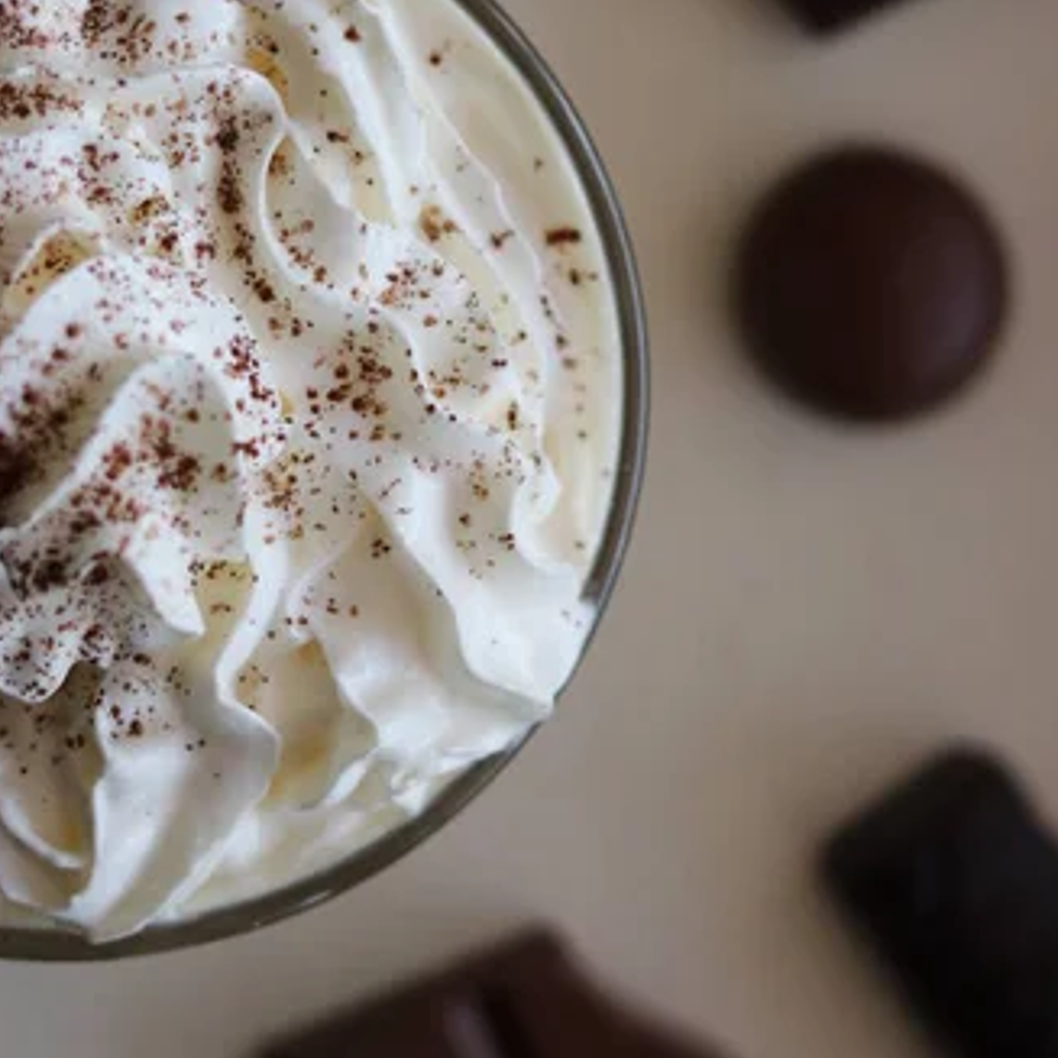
**Question:** Is the distance from the camera to the round chocolate candy smaller than the distance from the camera to pixel [140, 406]?
Options: No | Yes
**Answer:** No

**Question:** Find how much deeper pixel [930, 393] is than pixel [279, 347] in this image.
Options: 0.071 m | 0.220 m | 0.125 m
**Answer:** 0.071 m

**Question:** Find the distance between pixel [40, 755] and the camera.
Options: 0.130 m | 0.270 m
**Answer:** 0.270 m

